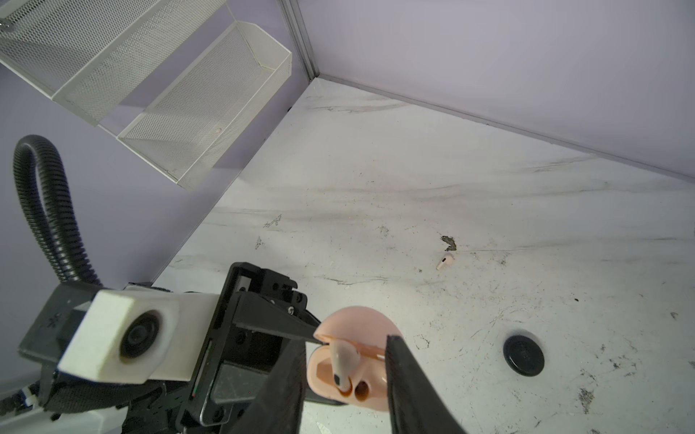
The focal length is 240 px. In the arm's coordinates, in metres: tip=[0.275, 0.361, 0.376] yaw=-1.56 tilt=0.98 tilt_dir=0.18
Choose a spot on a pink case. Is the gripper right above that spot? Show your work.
Pink case: at (361, 398)
Going straight down, the gripper lands at: (397, 353)
Offset right in the image ≈ 0.001 m
Offset up in the image ≈ -0.018 m
Image right, in the arm's axes = (cos(yaw), sin(yaw)) = (cos(-1.56), sin(-1.56)) = (0.011, -1.000)
Image up, in the arm's axes = (-sin(yaw), cos(yaw)) = (1.000, 0.011)
Move = offset right * image right + offset up * image up = 0.001 * (0.011, -1.000) + (-0.018) * (1.000, 0.011) = (-0.018, -0.001) m
Goal = tip + move = (0.275, 0.361) + (-0.018, -0.001) = (0.257, 0.360) m
Distance to move = sqrt((-0.018)^2 + (-0.001)^2) = 0.018 m
Lined up (within 0.02 m)? 0.018 < 0.02, so yes
